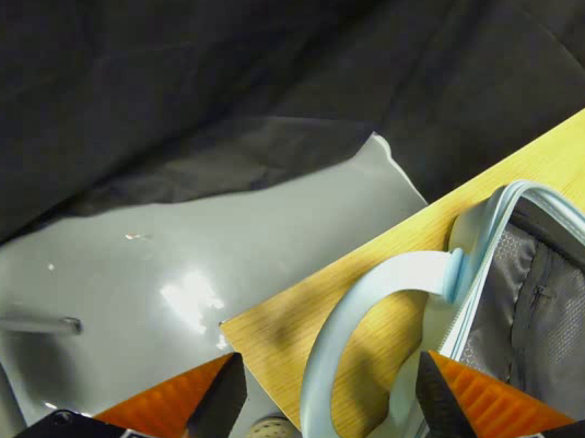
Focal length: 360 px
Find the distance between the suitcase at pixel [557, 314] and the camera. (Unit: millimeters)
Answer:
190 mm.
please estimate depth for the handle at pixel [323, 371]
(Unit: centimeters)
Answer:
12 cm.
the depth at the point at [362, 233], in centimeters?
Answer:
99 cm.
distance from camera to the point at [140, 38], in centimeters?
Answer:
36 cm.
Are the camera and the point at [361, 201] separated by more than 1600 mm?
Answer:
No.
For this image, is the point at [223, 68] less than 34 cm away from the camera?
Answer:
No.
